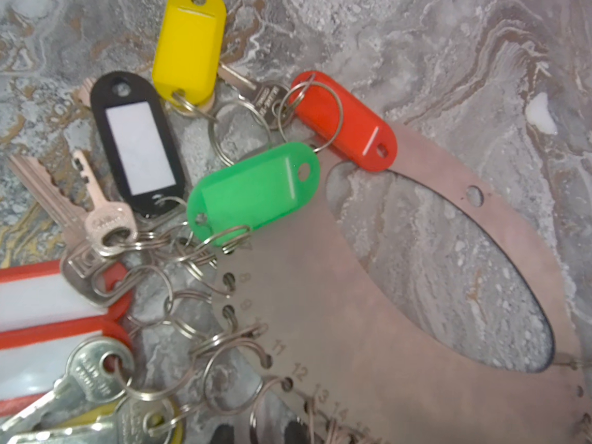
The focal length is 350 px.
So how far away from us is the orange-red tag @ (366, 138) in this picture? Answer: 13.4 cm
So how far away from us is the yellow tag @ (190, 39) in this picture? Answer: 12.4 cm
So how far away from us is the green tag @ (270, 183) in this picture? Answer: 11.2 cm
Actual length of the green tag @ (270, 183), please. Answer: 4.9 cm
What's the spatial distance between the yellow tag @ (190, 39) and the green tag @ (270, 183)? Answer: 5.8 cm
